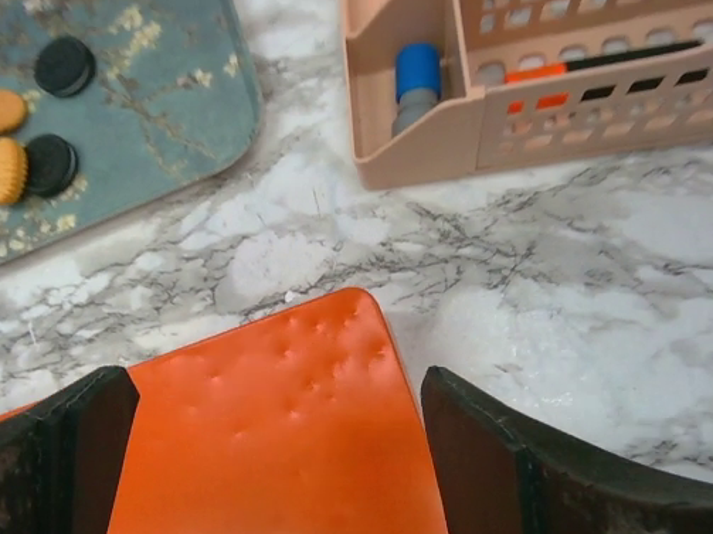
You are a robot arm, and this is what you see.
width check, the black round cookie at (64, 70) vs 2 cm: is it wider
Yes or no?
yes
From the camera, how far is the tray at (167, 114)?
39.8 cm
